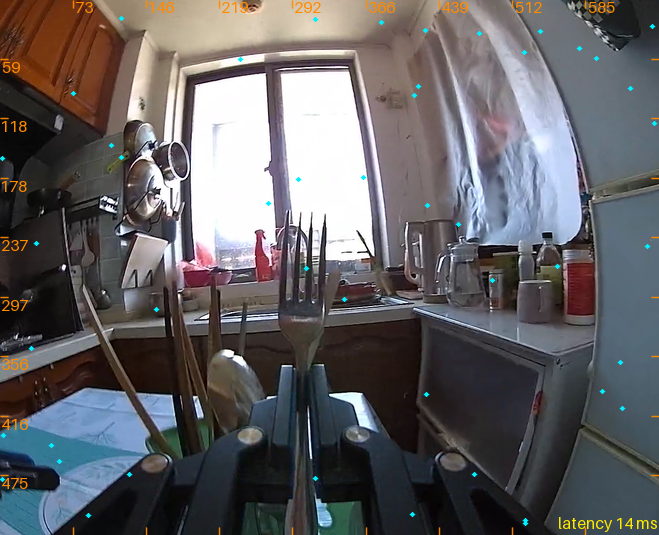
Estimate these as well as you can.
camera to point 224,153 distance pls approx. 71.9in
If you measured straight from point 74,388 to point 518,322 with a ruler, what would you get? approx. 48.0in
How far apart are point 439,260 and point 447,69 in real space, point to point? approx. 45.9in
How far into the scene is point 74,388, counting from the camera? approx. 25.2in
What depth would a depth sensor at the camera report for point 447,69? approx. 54.1in
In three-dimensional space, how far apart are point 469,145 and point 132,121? approx. 62.7in
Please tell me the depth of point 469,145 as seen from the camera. approx. 50.4in
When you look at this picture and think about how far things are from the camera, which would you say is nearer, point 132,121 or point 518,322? point 518,322
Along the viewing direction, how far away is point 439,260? approx. 41.4in
